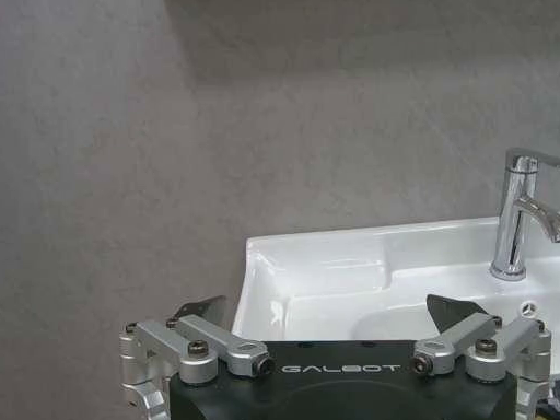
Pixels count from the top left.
**Where along the depth axis is the surface at (283, 137), counting from the camera? [mm]**
643

**How far is the surface at (479, 228) away from the surface at (536, 228)? [mm]**
92

**Say the depth of the surface at (116, 209). [mm]**
688

**Could you tell me how far apart the surface at (347, 56) and the surface at (116, 209) really are? [mm]**
422

**Can you tell how far the surface at (536, 228) is from the camera? [mm]**
653

**does the camera sit more than 1000 mm from the surface at (257, 248)**
No.

**Distance of the surface at (347, 56) from the lens? [mm]**
605

**From where this photo was taken, how far away is the surface at (479, 228)? [mm]**
657

